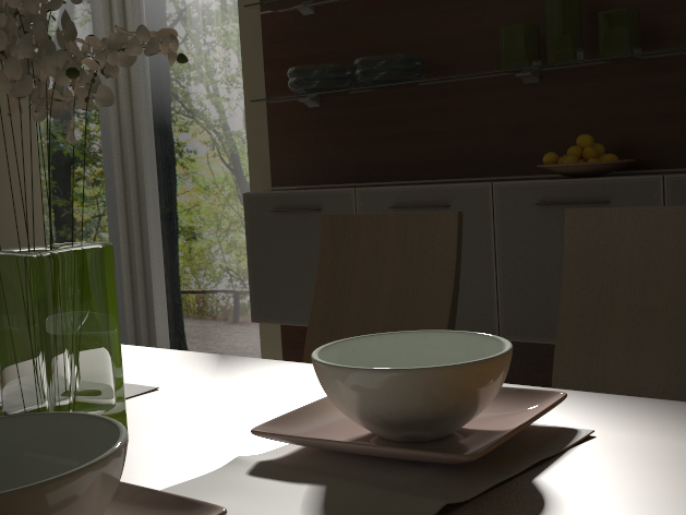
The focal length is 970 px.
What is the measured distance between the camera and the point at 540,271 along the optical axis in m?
3.33

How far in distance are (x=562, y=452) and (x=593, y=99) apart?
8.70 ft

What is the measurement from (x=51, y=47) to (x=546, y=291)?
2491 mm

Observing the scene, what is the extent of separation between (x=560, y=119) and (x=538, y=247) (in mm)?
566

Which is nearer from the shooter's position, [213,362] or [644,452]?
[644,452]

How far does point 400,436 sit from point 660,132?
260cm

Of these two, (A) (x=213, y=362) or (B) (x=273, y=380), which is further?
(A) (x=213, y=362)

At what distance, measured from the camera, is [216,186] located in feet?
16.4

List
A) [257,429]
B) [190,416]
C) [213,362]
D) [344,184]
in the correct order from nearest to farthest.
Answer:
[257,429] → [190,416] → [213,362] → [344,184]

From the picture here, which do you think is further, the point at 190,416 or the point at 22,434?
the point at 190,416

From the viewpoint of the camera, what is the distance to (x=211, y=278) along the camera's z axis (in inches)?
200

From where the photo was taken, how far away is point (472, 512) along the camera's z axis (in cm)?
90

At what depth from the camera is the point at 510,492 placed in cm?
94

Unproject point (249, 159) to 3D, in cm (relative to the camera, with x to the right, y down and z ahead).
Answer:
(-45, -47, 466)

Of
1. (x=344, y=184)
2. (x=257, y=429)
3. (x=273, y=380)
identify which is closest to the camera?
(x=257, y=429)

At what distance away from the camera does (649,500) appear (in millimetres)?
900

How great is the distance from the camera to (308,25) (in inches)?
169

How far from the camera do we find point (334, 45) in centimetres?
422

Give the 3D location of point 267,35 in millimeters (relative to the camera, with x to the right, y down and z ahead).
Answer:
(-347, -1023, 4449)

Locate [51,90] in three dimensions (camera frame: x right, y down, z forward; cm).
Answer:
(-35, -20, 117)

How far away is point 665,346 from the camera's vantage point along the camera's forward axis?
64.0 inches

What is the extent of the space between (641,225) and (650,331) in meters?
0.19

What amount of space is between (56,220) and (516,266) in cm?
266
